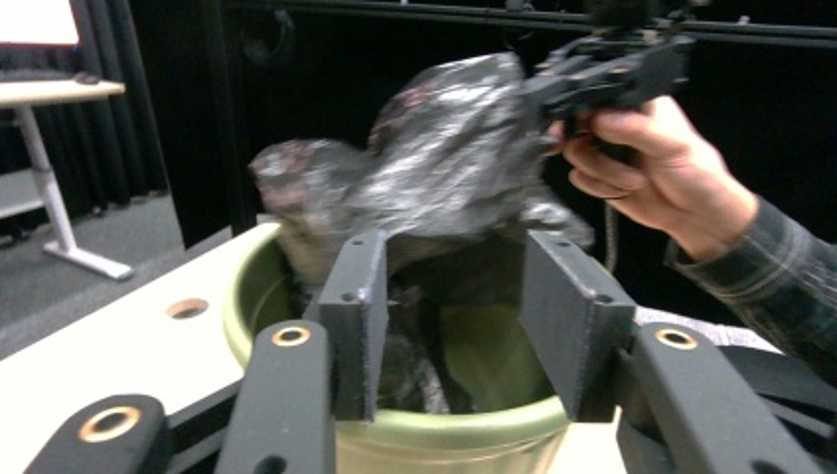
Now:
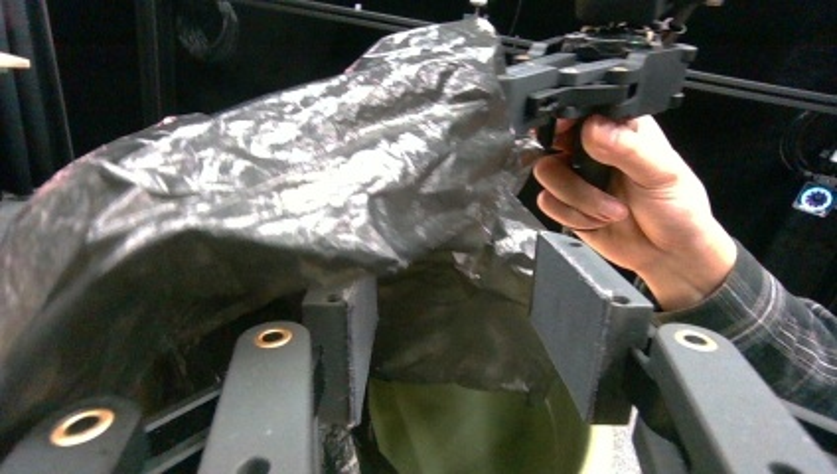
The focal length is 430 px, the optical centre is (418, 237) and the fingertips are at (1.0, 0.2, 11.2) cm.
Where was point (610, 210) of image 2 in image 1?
[633, 180]
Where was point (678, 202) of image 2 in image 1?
[690, 168]
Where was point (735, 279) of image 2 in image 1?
[756, 230]
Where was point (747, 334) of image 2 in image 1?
[772, 279]
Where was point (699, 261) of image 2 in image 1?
[719, 217]
